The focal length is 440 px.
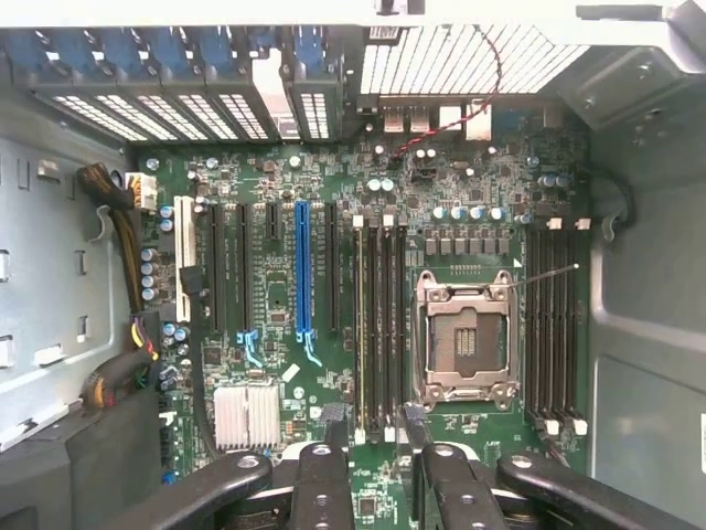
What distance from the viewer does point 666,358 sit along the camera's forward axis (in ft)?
0.80

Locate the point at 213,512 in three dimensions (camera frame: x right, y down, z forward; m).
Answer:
(-0.027, 0.047, 0.083)

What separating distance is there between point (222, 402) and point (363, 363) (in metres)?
0.10

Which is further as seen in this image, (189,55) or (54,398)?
(54,398)

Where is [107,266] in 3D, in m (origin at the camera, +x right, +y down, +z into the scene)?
(-0.157, -0.003, 0.277)

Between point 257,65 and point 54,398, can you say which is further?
point 54,398

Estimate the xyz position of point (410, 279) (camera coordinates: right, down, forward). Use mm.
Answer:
(42, 7, 311)

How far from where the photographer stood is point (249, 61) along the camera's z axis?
19.8cm

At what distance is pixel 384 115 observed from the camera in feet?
0.96

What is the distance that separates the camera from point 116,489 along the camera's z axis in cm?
23.3

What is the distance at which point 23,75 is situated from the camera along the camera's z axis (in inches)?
7.68

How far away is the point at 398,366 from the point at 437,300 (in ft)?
0.18

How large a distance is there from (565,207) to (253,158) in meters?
0.23

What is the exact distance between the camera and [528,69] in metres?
0.23

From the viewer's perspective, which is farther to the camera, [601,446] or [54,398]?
[601,446]

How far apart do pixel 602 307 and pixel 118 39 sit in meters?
0.33

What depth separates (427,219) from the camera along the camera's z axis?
0.31 m

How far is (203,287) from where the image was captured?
1.015 feet

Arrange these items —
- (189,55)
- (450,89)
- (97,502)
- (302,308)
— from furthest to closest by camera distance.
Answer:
(302,308) → (450,89) → (97,502) → (189,55)

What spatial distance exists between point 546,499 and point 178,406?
0.926 feet

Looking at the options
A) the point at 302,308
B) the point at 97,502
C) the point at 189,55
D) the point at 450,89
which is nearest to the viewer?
the point at 189,55

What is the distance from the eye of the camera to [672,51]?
0.18 m

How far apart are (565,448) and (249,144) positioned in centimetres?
32.0
